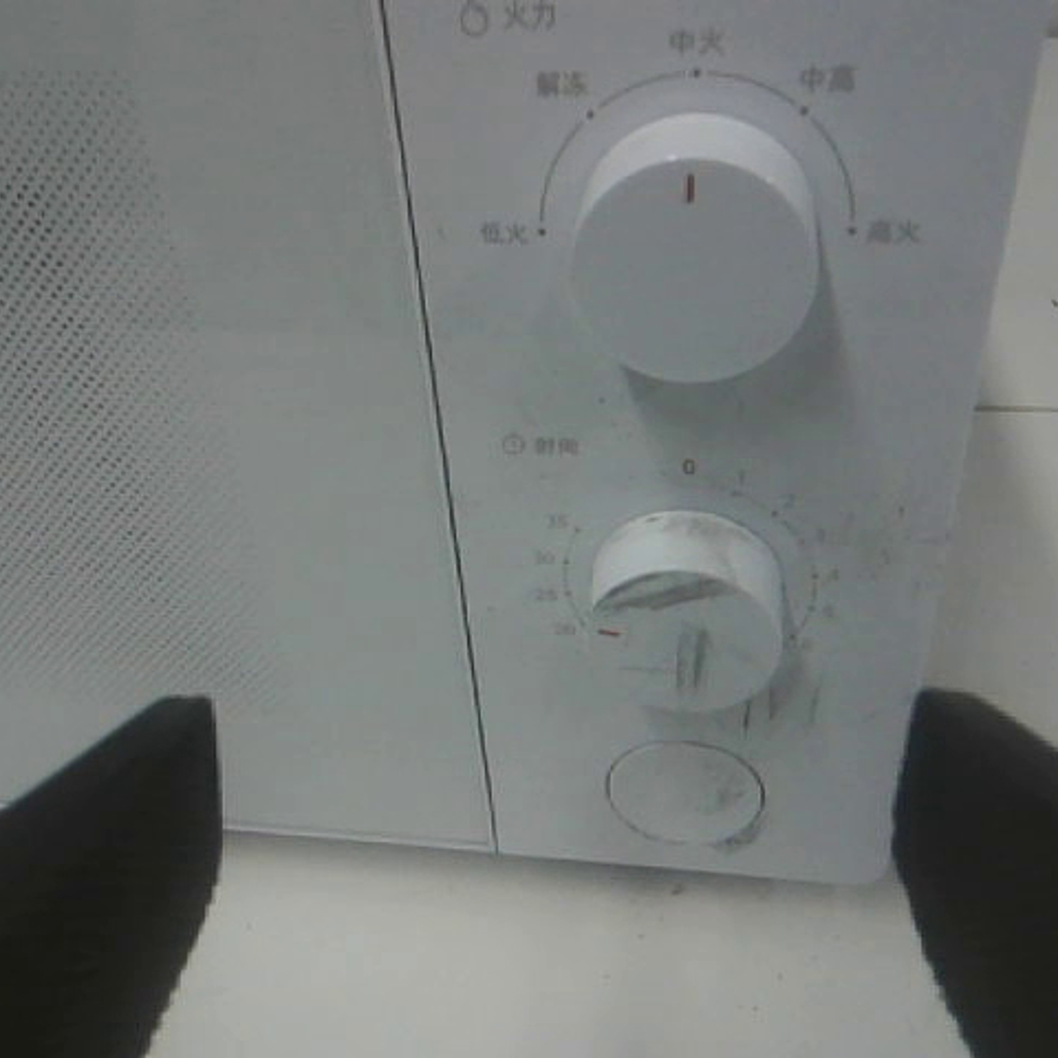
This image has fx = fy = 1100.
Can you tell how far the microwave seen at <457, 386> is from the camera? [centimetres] About 19.7 cm.
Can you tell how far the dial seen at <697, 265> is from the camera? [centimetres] About 15.9 cm.
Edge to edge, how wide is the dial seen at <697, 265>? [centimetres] roughly 3.4 cm
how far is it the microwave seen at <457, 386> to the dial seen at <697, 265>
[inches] 2.2 in or so.
